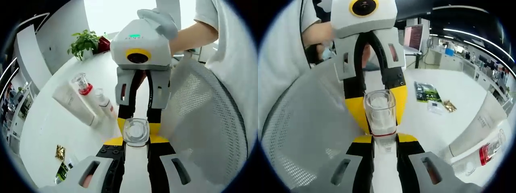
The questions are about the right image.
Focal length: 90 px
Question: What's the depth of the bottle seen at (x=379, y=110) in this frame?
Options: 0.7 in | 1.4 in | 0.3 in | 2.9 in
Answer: 2.9 in

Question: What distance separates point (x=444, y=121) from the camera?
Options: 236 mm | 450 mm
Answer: 236 mm

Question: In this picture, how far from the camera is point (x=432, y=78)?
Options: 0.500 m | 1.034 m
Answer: 0.500 m

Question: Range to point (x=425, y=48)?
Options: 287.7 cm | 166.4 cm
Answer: 287.7 cm

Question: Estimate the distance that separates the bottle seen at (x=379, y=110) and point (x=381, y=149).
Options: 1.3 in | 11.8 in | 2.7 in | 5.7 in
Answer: 2.7 in

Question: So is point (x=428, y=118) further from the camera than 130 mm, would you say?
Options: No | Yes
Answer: Yes

